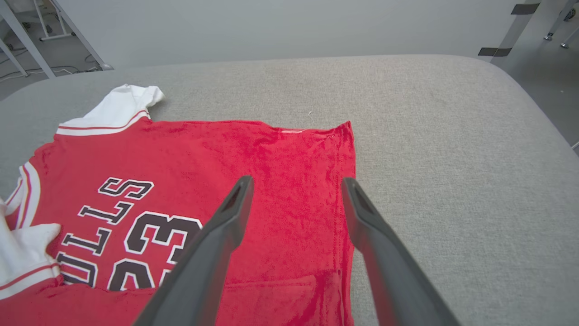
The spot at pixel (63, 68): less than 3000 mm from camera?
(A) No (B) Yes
B
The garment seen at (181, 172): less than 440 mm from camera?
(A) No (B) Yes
B
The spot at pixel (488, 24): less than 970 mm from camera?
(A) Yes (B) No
A
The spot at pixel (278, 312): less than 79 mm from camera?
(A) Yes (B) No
B
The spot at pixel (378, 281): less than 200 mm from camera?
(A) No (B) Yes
B
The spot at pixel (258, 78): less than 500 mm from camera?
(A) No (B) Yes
B
